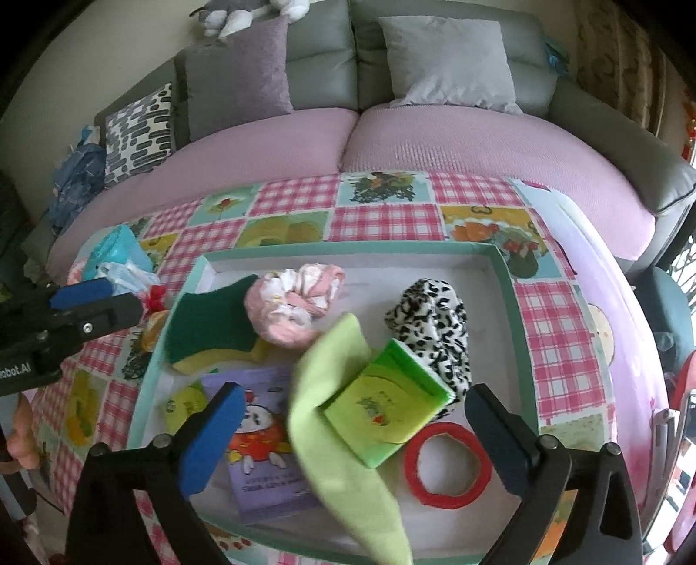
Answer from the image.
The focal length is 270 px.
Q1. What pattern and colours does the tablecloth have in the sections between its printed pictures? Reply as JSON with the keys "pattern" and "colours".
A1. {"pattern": "checked", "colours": ["pink", "white"]}

Q2. So how far away from us is the light green cloth at (323,442) in this picture, in cm? Round it. Return JSON.
A2. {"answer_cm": 13}

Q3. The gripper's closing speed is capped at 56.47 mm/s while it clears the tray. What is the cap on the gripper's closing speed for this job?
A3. The gripper's closing speed is capped at 56.47 mm/s.

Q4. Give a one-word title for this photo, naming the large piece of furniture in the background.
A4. Sofa

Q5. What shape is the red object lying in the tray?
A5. a round ring

